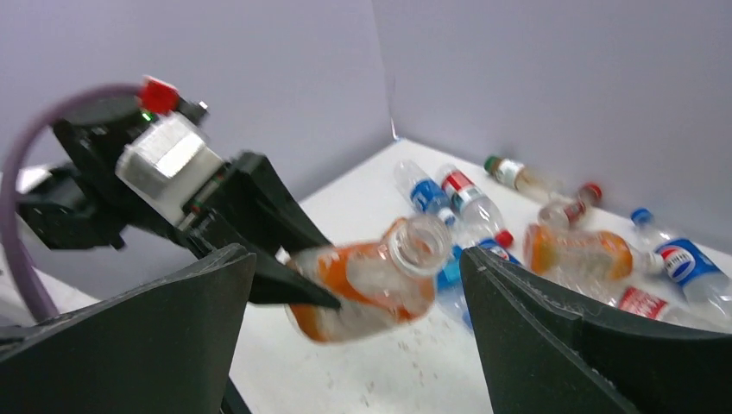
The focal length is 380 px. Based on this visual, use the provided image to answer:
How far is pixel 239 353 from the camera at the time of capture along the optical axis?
62.1 cm

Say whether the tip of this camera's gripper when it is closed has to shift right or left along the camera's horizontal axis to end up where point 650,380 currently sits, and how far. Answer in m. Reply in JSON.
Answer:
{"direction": "right", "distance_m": 0.044}

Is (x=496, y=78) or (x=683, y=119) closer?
(x=683, y=119)

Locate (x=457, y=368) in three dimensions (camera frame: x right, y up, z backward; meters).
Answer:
(0.134, -0.232, -0.534)

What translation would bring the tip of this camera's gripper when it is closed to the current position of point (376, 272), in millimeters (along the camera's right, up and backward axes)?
(11, -22, -77)

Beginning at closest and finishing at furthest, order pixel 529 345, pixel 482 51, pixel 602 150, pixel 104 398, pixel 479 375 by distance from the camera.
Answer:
pixel 104 398
pixel 529 345
pixel 479 375
pixel 602 150
pixel 482 51

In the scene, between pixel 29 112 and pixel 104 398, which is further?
pixel 29 112

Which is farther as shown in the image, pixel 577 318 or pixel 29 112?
pixel 29 112

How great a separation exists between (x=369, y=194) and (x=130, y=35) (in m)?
0.56

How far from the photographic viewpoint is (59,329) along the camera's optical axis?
0.202ft

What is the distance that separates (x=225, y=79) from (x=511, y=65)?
0.56 m

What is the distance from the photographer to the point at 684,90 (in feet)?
1.79

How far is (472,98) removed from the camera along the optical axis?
83.9 cm

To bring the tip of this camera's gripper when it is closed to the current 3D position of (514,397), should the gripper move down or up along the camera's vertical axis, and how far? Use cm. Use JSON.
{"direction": "down", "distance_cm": 3.1}

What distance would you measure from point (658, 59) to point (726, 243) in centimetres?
32.3

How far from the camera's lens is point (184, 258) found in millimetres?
839

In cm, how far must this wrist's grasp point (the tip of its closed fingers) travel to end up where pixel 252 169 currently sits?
14.4

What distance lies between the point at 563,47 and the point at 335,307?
624mm

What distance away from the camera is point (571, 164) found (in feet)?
2.44

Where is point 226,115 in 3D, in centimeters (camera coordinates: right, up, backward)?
(-28.3, 18.9, -77.2)

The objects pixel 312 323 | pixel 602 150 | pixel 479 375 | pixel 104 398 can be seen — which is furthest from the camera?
pixel 602 150

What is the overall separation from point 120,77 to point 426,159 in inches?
26.88

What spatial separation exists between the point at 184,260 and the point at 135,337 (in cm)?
85.3

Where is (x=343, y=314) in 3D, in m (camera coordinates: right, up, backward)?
(-0.014, -0.079, -0.273)

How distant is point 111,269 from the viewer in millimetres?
745

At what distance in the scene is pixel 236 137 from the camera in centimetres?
80.4

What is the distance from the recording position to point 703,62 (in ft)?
1.68
